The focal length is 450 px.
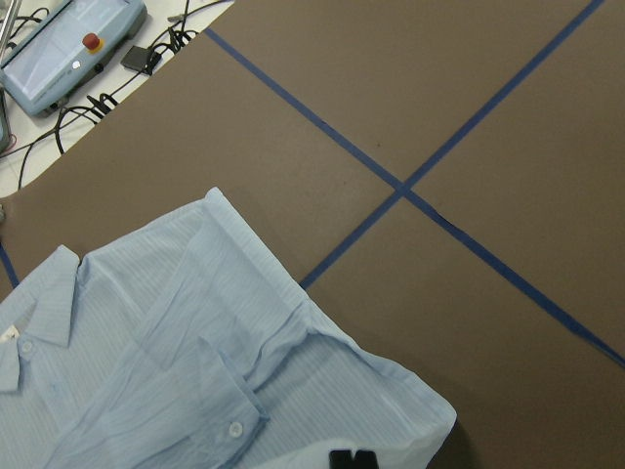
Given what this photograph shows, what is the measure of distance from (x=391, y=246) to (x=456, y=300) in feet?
0.256

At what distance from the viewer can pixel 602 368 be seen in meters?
0.340

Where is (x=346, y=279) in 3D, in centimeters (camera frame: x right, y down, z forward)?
(3.1, 4.5, 43.1)

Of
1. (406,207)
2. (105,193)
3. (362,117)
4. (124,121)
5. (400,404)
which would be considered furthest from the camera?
(124,121)

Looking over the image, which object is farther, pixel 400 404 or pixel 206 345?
pixel 206 345

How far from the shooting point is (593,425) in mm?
327

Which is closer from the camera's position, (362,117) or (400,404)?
(400,404)

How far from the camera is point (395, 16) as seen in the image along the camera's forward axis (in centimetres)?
55.2

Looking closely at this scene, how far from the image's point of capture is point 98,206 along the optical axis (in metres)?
0.568

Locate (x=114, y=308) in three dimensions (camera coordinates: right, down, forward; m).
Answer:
(-0.218, 0.082, 0.495)

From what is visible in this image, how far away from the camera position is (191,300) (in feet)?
1.537

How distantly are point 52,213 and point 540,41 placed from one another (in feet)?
2.023

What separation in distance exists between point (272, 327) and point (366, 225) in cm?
13.5

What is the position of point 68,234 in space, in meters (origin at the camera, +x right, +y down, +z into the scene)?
(-0.306, 0.001, 0.563)

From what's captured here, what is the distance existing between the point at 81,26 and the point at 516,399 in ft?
3.215

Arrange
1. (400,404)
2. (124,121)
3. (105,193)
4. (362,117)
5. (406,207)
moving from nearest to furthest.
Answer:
(400,404), (406,207), (362,117), (105,193), (124,121)

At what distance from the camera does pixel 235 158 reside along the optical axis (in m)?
0.534

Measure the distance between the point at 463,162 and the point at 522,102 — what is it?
0.290 feet

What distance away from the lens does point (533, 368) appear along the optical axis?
0.353 meters

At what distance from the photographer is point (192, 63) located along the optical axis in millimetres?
629

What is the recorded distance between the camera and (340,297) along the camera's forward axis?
0.425 metres

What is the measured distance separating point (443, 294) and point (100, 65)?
0.776 meters

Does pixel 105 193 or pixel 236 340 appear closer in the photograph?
pixel 236 340
